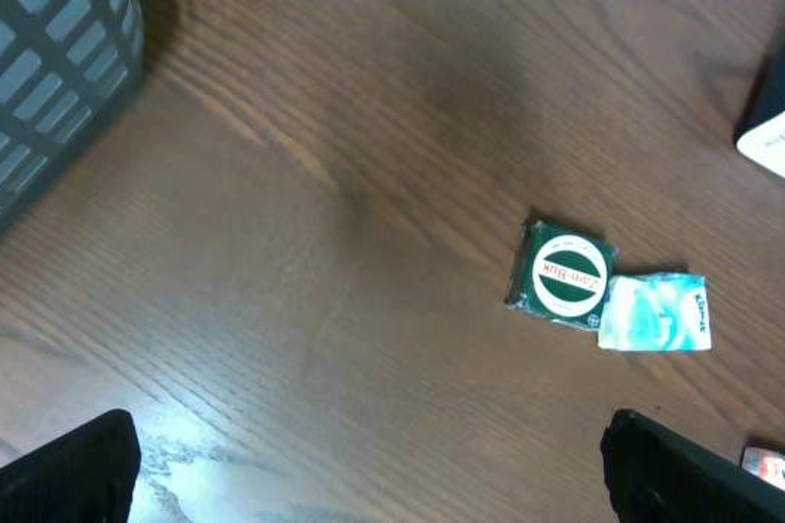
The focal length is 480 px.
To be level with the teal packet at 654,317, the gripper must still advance 21.4 cm.
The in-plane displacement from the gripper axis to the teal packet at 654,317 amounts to 20.0 cm to the right and 10.5 cm down.
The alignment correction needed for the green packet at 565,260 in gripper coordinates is 13.7 cm to the right and 6.9 cm down.
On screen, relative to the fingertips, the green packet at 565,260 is higher.
